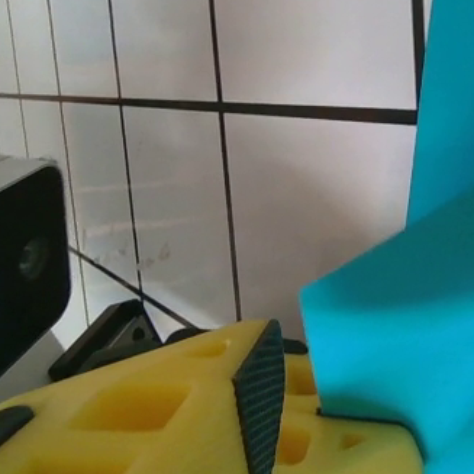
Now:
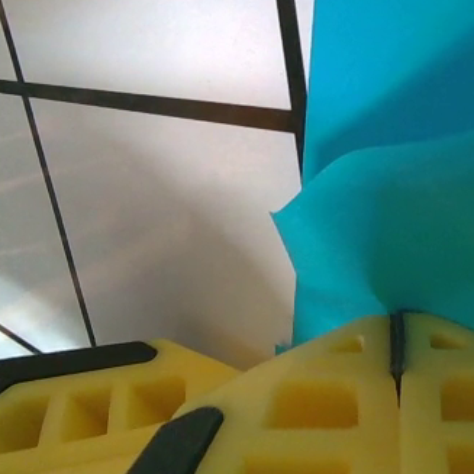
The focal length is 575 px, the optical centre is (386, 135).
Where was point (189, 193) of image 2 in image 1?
[330, 174]
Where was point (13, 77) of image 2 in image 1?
[215, 99]
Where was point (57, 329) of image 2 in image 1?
[207, 300]
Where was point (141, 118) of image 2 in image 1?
[304, 122]
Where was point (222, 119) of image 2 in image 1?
[361, 118]
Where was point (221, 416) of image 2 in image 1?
on the gripper
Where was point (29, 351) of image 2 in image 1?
[179, 324]
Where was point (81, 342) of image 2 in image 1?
[225, 309]
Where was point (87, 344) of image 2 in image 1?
[230, 310]
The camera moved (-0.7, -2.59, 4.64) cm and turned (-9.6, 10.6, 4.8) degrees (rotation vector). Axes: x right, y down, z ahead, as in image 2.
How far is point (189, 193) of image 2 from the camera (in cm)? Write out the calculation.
Same point in image 1: (330, 174)
Lens distortion: small
With the camera's turn undone = (330, 174) rotated by (9.6, -10.6, -4.8) degrees = (219, 86)
Shift in y = 86 − 193 = -107 px
Pixels from centre = 86 − 135 = -49 px
Depth = (focal length × move down − pixels from centre × move ahead) / shift = (575 × (-2.59) − (-49) × 4.64) / (-107) = (-1489.25 − (-227.36)) / (-107) = -1261.89 / (-107) = 11.8 cm
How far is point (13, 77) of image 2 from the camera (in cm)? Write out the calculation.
Same point in image 1: (215, 99)
Lens distortion: small
With the camera's turn undone = (215, 99) rotated by (9.6, -10.6, -4.8) degrees = (78, 14)
Shift in x = 78 − 13 = 65 px
Pixels from centre = 78 − 386 = -308 px
Depth = (focal length × move right − pixels from centre × move ahead) / shift = (575 × (-0.7) − (-308) × 4.64) / 65 = (-402.5 − (-1429.12)) / 65 = 1026.62 / 65 = 15.8 cm
